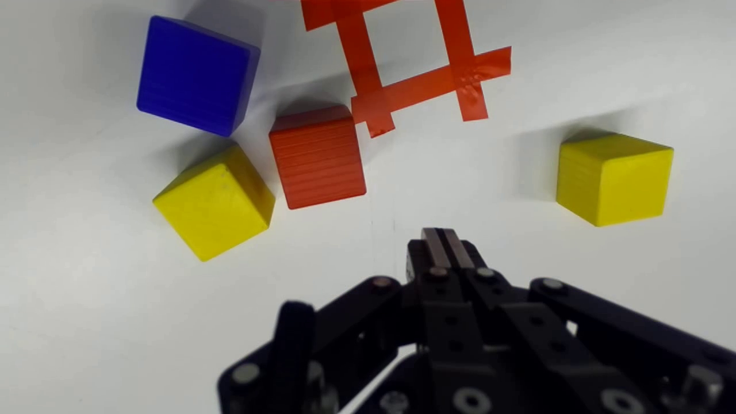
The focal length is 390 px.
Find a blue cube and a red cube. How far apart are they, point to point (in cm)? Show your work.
Blue cube: at (195, 76), depth: about 20.7 cm
Red cube: at (319, 164), depth: about 23.3 cm
Gap across the image: about 7.6 cm
Depth gap = 23.3 - 20.7 = 2.6 cm
Total distance = sqrt(gap across the image^2 + depth gap^2) = sqrt(7.6^2 + 2.6^2) = 8.0 cm
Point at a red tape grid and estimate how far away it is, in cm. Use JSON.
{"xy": [422, 87], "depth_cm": 27.2}
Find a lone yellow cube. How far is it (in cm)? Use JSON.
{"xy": [616, 178], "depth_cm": 25.9}
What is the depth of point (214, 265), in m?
0.303
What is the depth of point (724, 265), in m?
0.360
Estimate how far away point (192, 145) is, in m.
0.268
